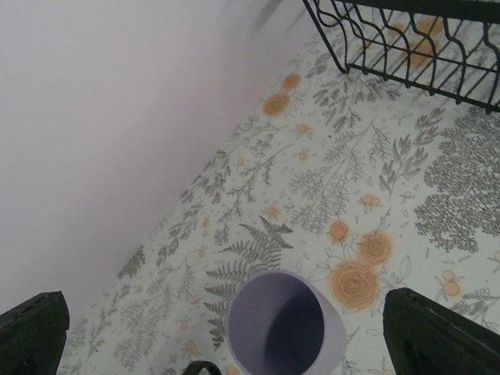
Question: End effector frame, image vertical: up or down toward the dish rack at (437, 58)? Tell me briefly.
Answer: Shift up, then it points at the dish rack at (437, 58).

Question: From the end effector's own viewpoint, up or down to point at the lavender tumbler at (285, 326)? Tell me briefly.
Answer: Nudge it down.

Question: Still short of the lavender tumbler at (285, 326) after the jaws advance 10 inches straight ahead? Answer yes or no.
Answer: No

Question: Is the dish rack at (437, 58) further left than the gripper is? Answer yes or no.
Answer: No

